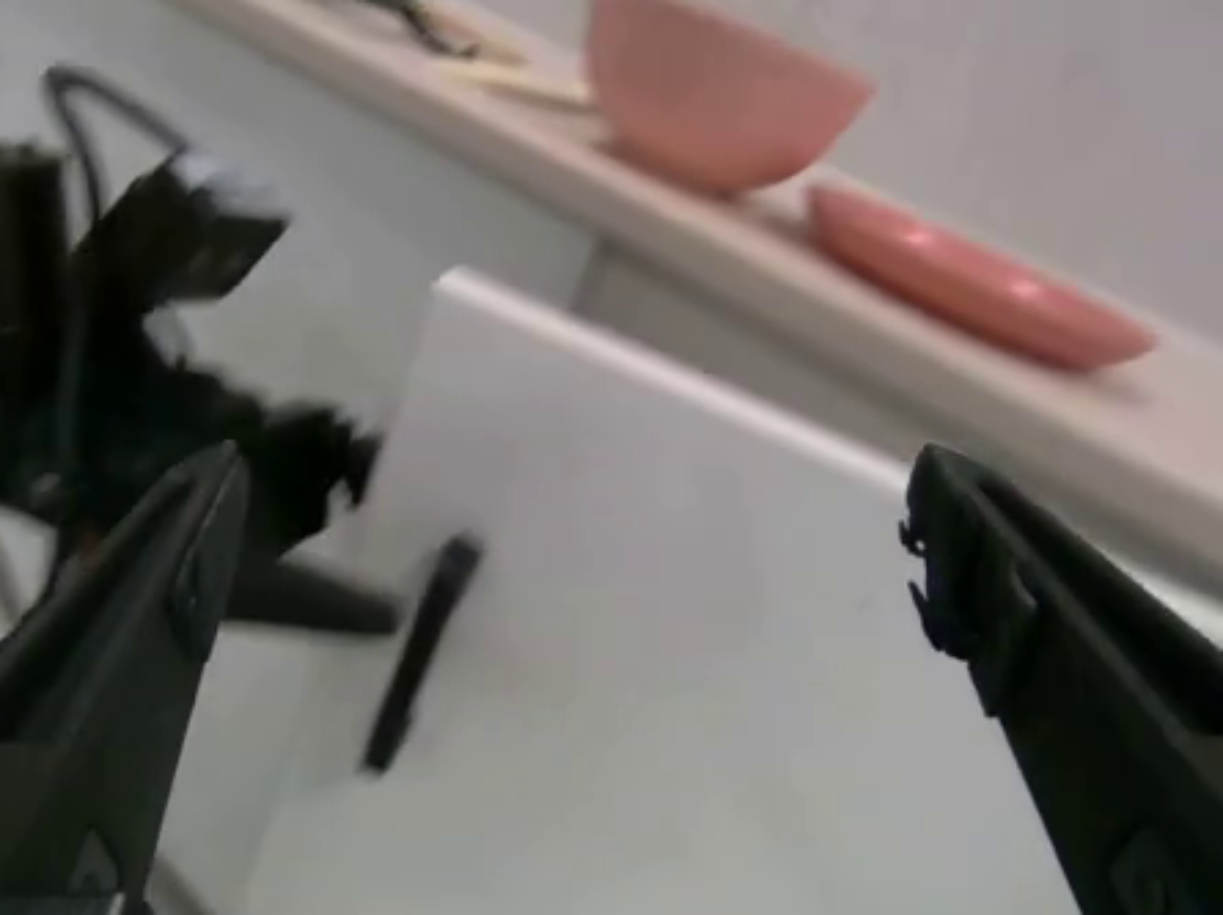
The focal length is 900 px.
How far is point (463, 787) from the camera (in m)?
0.324
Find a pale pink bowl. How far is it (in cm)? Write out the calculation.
Position in the image: (726, 105)
Edge pixels: (586, 52), (822, 150)
Size in pixels = sqrt((822 - 586)^2 + (150 - 52)^2) = 256 px
Physical size: about 12.0 cm
Depth = focal length * physical size / size in pixels = 900 * 12.0 / 256 = 42.2 cm
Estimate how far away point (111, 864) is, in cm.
8.0
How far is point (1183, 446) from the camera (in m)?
0.327
